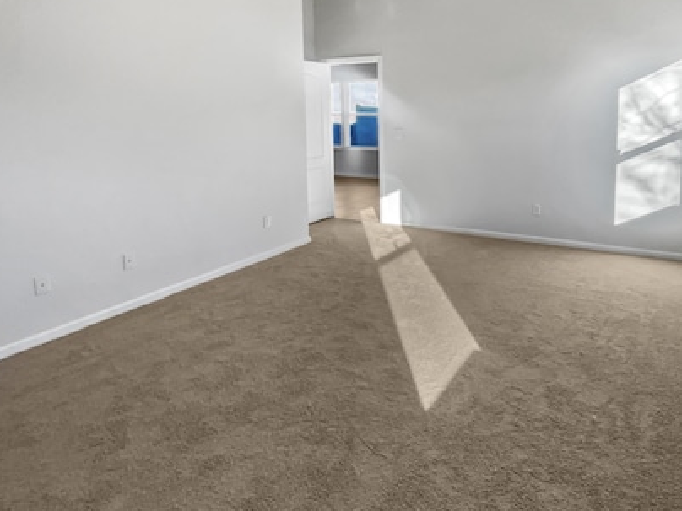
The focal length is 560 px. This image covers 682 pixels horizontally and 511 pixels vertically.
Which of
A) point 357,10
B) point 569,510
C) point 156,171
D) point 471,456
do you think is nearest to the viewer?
point 569,510

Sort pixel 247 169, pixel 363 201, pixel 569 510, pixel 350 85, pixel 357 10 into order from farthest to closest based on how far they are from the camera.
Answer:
pixel 350 85 → pixel 363 201 → pixel 357 10 → pixel 247 169 → pixel 569 510

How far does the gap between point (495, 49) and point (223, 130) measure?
115 inches

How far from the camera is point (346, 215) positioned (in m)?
7.65

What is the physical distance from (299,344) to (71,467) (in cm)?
139

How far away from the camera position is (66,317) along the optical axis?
155 inches

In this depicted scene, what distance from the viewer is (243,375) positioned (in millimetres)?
3179

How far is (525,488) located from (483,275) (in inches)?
110

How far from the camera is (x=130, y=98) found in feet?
13.6

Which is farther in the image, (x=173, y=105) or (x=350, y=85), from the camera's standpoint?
(x=350, y=85)

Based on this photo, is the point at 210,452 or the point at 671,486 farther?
the point at 210,452

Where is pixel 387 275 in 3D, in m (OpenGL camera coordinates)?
(0.42, -0.17, -4.89)

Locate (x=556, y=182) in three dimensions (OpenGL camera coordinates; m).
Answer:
(2.23, 0.75, -5.56)

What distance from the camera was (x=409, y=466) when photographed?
228cm

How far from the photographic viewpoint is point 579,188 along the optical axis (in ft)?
17.8

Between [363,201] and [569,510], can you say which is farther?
[363,201]

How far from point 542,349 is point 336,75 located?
8724mm

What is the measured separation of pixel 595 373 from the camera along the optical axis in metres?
2.92

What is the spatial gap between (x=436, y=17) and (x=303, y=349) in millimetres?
4277

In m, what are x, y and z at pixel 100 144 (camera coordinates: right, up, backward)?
(-1.61, 0.77, -4.00)

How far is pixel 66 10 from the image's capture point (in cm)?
366

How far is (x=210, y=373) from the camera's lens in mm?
3227

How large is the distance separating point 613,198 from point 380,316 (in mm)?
2894
